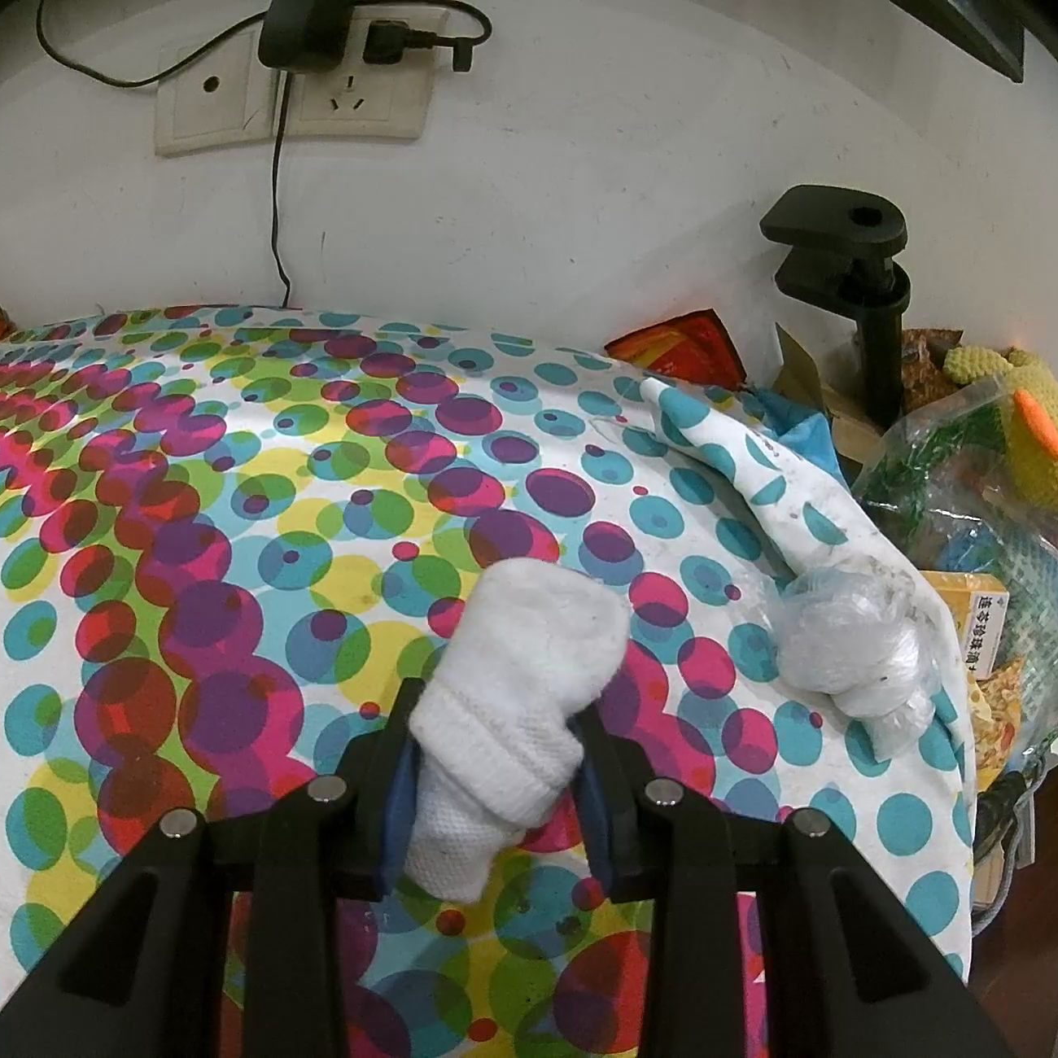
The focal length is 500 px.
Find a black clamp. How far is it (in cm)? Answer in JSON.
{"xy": [850, 269], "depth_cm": 17.8}
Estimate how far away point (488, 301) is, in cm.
27.0
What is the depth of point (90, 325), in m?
0.24
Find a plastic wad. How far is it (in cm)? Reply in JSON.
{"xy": [850, 651], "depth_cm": 12.7}
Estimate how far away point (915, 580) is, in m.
0.14
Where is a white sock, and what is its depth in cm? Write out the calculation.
Location: (532, 644)
Edges: (423, 692), (576, 769)
Span in pixels = √((576 − 423)² + (769 − 692)²) = 171 px
True span ≈ 3.3 cm
Distance = focal length × true span / span in pixels = 500 × 3.3 / 171 = 9.6 cm
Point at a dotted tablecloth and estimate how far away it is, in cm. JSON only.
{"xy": [174, 530], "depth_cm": 15.2}
